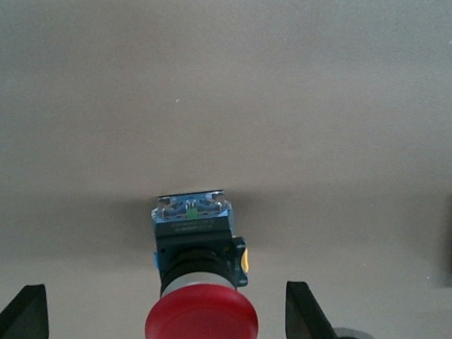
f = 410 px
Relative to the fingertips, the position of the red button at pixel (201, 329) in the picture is lower.
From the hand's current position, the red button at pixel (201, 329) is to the right.
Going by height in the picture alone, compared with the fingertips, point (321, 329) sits lower.
